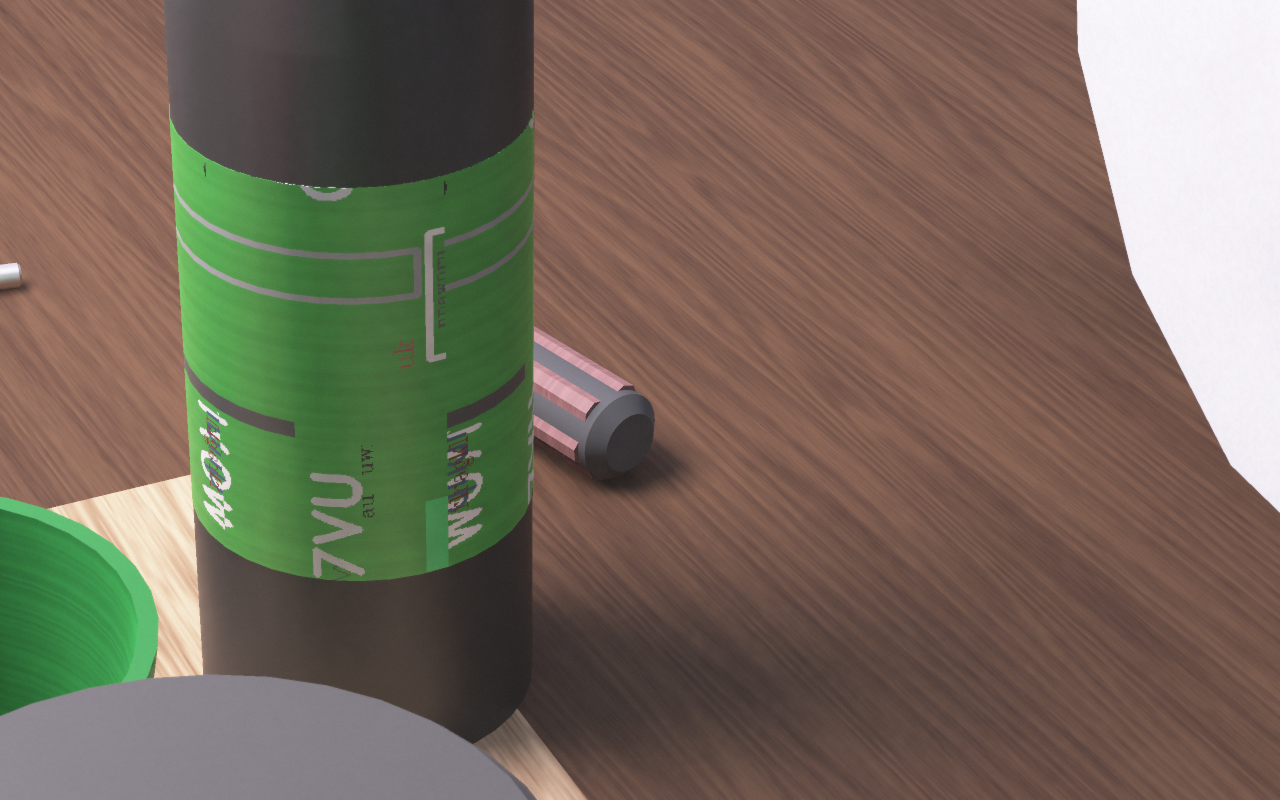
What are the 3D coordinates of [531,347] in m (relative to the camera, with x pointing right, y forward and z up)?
(-0.019, 0.582, 0.009)

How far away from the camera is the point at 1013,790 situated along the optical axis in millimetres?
595

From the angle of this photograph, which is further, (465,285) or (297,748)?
(465,285)

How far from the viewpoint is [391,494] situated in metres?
0.567

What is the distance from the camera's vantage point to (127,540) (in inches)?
25.83

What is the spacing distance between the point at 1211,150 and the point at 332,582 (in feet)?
0.871

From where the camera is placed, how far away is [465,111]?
53.8cm

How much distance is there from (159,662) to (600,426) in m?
0.101

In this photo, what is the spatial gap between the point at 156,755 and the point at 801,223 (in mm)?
429

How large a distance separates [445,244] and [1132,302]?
0.241 meters

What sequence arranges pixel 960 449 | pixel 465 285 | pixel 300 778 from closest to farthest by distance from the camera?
1. pixel 300 778
2. pixel 465 285
3. pixel 960 449

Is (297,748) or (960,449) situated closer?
(297,748)

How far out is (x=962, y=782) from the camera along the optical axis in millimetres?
597

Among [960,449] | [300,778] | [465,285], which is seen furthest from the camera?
[960,449]

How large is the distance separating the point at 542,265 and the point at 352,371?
0.203 meters

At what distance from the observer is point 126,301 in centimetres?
73.6

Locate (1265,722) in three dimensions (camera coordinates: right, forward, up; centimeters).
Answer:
(11.3, 61.4, -5.8)

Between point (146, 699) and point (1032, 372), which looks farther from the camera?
point (1032, 372)

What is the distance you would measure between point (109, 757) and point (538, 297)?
389 mm

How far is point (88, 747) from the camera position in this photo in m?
0.360

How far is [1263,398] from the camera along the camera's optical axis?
340 mm

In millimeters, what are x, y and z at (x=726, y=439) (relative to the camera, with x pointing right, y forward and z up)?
(18, 693, -8)

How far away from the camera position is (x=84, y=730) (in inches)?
14.27
